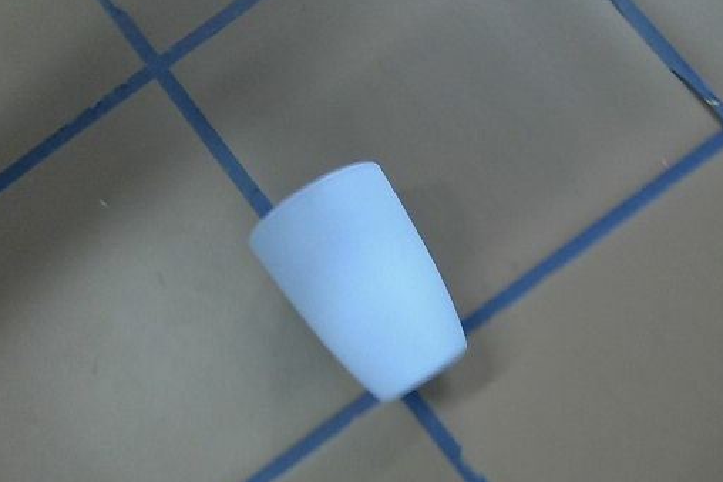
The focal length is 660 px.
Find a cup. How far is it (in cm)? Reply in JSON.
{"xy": [340, 246], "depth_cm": 30.5}
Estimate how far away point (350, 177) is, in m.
0.30
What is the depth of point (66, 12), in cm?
40.7
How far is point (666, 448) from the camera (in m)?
0.36
